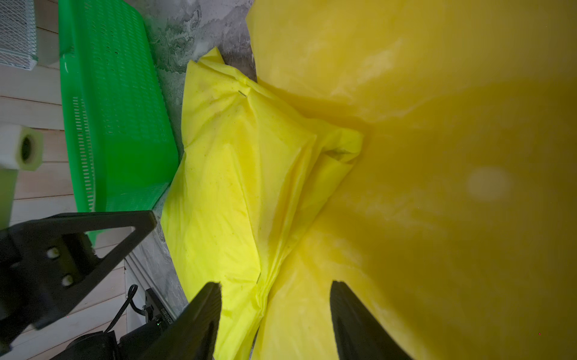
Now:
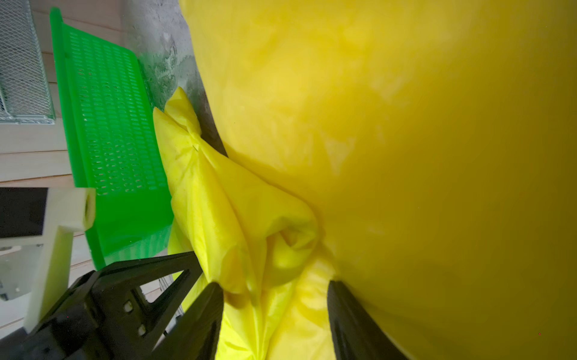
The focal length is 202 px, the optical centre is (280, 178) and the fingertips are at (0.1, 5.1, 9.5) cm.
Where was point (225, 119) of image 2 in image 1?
[276, 58]
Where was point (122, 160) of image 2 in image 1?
[128, 109]
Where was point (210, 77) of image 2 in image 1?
[268, 19]
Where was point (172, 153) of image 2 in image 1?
[206, 99]
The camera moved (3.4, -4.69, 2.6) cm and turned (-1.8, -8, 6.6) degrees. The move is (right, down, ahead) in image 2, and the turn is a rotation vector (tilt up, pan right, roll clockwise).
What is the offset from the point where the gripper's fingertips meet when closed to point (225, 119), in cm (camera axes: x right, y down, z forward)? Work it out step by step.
Match in image 1: (276, 58)
Lens distortion: small, but non-square pixels can throw off triangulation
Estimated depth ≈ 10.5 cm
Right of the camera ≈ -2.8 cm
Down from the camera ≈ -2.9 cm
From the fingertips = (right, down, depth) - fingertips = (-2.8, -2.9, 10.5) - (0.1, 5.1, 9.5) = (-2.9, -8.0, 1.0) cm
Between the fingers? no
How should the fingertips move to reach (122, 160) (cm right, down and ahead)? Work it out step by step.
Match in image 1: (128, 109)
Lens distortion: small
Without the rotation = (128, 109) rotated by (1.8, 8, -6.6) degrees = (161, 123)
Shift in x = 161 - 122 = 39 px
Pixels from centre = 161 - 280 = -119 px
Depth = (focal length * move right - pixels from centre * move ahead) / shift = (202 * 3.4 - (-119) * 2.6) / 39 = (686.8 - (-309.4)) / 39 = 996.2 / 39 = 25.5 cm
Right of the camera = (x - centre x) * depth / focal length = (122 - 280) * 25.5 / 202 = -19.9 cm
Down from the camera = (y - centre y) * depth / focal length = (160 - 178) * 25.5 / 202 = -2.3 cm
From the fingertips = (right, down, depth) - fingertips = (-19.9, -2.3, 25.5) - (0.1, 5.1, 9.5) = (-20.0, -7.4, 16.0) cm
Between the fingers? no
